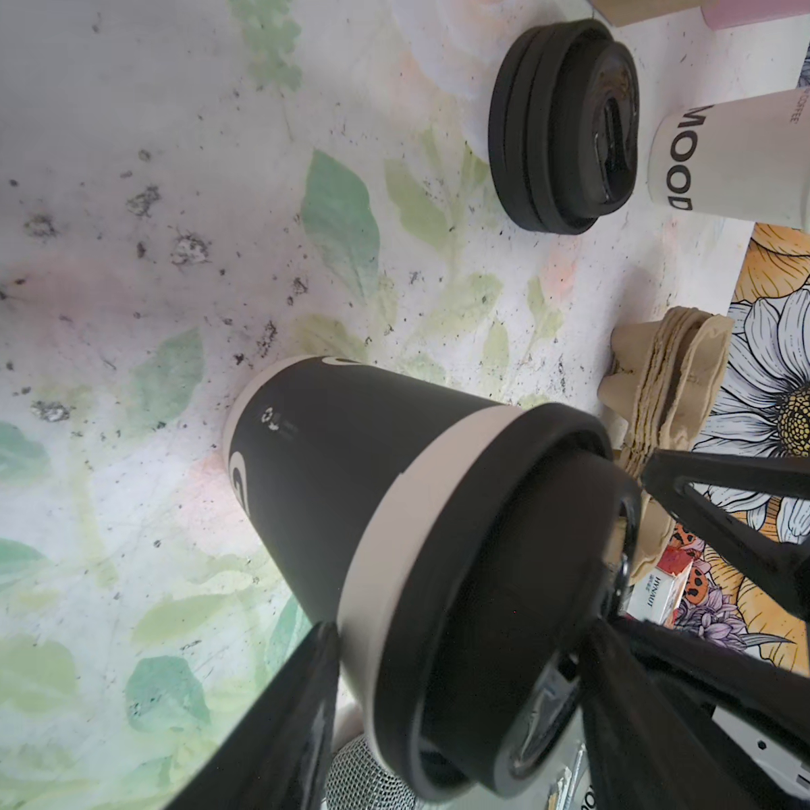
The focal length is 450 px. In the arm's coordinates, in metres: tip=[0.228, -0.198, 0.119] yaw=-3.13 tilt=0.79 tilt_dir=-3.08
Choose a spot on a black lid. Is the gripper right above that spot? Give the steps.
Black lid: pixel (497, 561)
Where the gripper would land: (465, 649)
Gap right in the image ≈ 0.004 m
Gap up in the image ≈ 0.023 m
Image right, in the arm's axes = (cos(yaw), sin(yaw)) = (cos(-3.13), sin(-3.13)) = (-1.000, -0.012)
Image up, in the arm's axes = (-sin(yaw), cos(yaw)) = (0.012, -1.000)
Move = gap right * image right + gap up * image up = 0.004 * (-1.000, -0.012) + 0.023 * (0.012, -1.000) = (-0.004, -0.023) m
New position = tip + move = (0.228, -0.198) + (-0.004, -0.023) = (0.224, -0.221) m
Length of the move = sqrt((-0.004)^2 + (-0.023)^2) = 0.023 m
Lined up (within 0.02 m)? 0.023 >= 0.02, so no
